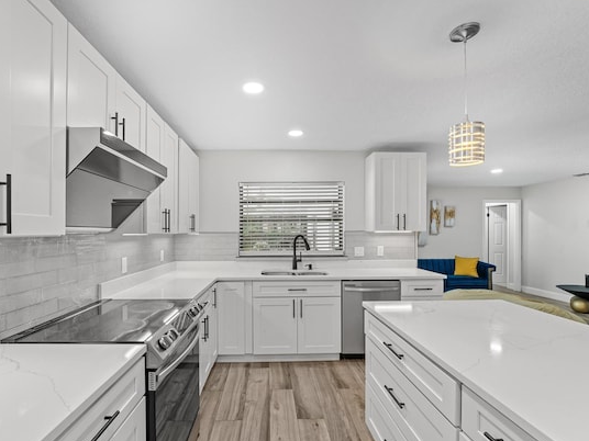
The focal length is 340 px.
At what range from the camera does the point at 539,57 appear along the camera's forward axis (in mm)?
2167

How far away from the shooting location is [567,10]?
5.59ft

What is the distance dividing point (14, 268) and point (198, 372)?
1312 millimetres

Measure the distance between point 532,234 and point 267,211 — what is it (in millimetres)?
6696

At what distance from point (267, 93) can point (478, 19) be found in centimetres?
139

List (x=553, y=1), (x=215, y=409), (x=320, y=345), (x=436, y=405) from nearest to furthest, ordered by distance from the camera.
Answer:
(x=436, y=405) < (x=553, y=1) < (x=215, y=409) < (x=320, y=345)

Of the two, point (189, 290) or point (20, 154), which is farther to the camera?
point (189, 290)

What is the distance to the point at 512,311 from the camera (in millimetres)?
1997

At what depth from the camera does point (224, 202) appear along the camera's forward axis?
168 inches

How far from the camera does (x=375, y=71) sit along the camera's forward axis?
2.28m

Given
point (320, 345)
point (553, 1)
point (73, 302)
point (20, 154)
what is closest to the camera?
point (20, 154)

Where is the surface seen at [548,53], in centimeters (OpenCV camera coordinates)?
(149, -99, 212)

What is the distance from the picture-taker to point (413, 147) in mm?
4320

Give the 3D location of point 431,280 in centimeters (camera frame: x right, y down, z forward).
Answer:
(146, 65, 376)

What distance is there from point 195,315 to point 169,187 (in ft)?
4.03

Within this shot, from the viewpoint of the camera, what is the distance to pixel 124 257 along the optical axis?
2.74 m

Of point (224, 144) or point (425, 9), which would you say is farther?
point (224, 144)

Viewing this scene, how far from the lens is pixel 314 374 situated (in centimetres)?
332

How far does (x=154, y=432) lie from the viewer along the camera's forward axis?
1442mm

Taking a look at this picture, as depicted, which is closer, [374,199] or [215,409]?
[215,409]

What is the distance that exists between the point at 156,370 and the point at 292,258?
2922 mm

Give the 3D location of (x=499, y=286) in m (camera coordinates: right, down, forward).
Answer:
(4.90, 1.60, 8.49)

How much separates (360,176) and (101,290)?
323 centimetres
